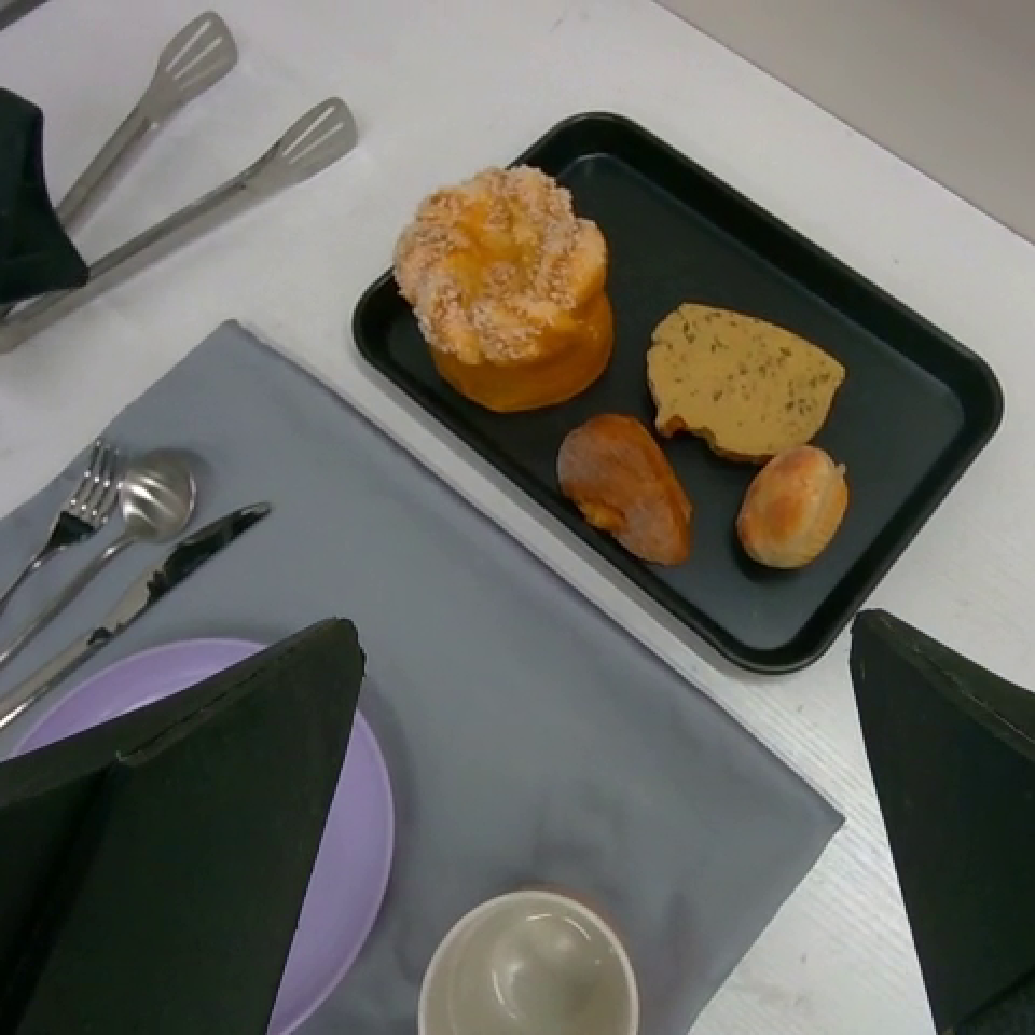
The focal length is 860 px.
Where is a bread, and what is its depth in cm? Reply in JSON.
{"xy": [617, 475], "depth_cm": 47.5}
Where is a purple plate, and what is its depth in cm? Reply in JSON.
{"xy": [350, 882], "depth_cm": 40.7}
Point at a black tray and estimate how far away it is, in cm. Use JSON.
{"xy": [919, 404], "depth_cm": 51.7}
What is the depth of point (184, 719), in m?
0.100
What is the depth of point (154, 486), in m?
0.467
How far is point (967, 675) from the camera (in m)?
0.107
